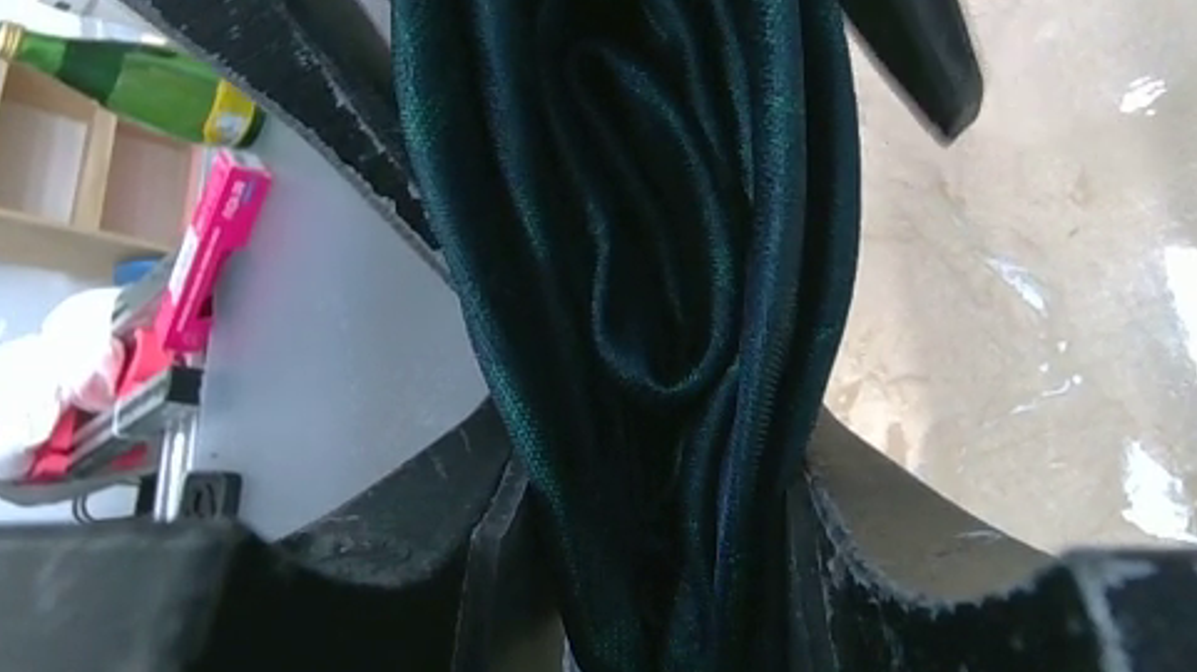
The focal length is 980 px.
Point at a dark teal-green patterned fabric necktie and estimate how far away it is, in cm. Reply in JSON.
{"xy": [618, 33], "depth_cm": 10.7}
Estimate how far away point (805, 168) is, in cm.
9.3
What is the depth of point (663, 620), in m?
0.10
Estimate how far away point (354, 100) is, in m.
0.10
